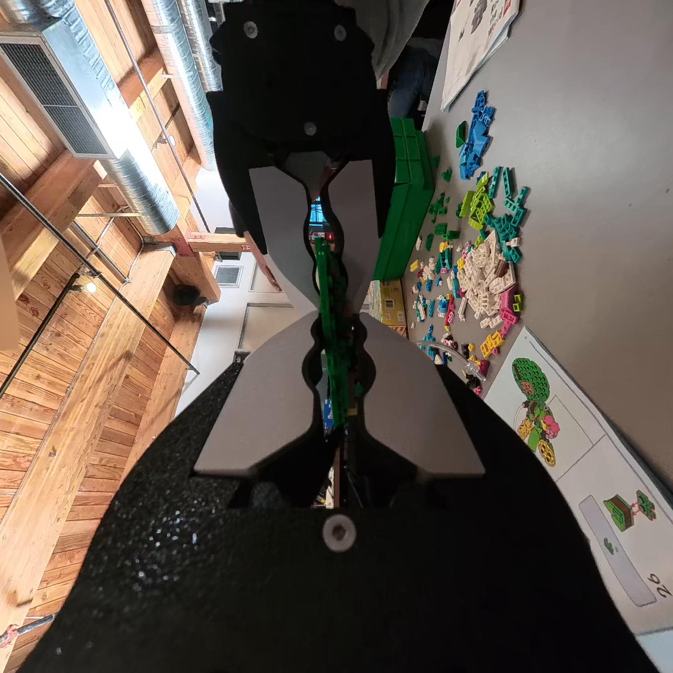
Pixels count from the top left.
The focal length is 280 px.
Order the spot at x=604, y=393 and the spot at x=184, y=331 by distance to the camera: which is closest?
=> spot at x=604, y=393
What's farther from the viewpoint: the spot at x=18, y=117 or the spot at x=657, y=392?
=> spot at x=18, y=117
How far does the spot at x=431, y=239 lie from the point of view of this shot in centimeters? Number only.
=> 53.1
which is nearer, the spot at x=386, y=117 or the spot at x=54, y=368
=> spot at x=386, y=117
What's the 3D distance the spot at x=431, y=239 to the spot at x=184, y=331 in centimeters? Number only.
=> 477.7
